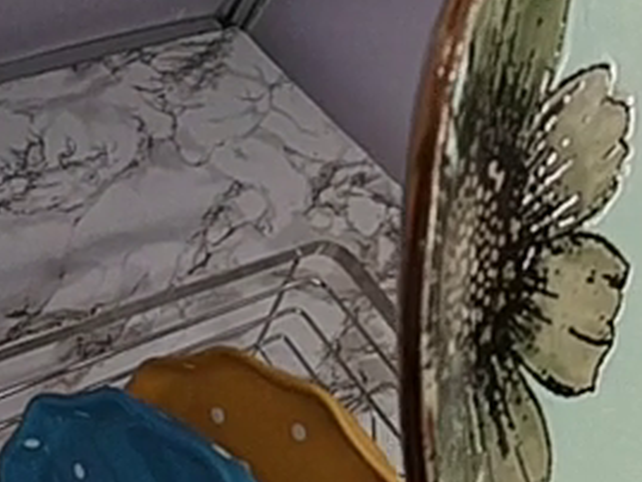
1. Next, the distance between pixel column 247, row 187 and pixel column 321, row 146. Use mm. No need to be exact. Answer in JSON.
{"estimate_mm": 124}
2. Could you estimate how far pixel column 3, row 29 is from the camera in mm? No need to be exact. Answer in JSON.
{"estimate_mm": 629}
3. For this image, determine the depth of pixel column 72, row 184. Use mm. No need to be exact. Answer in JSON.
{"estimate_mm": 603}
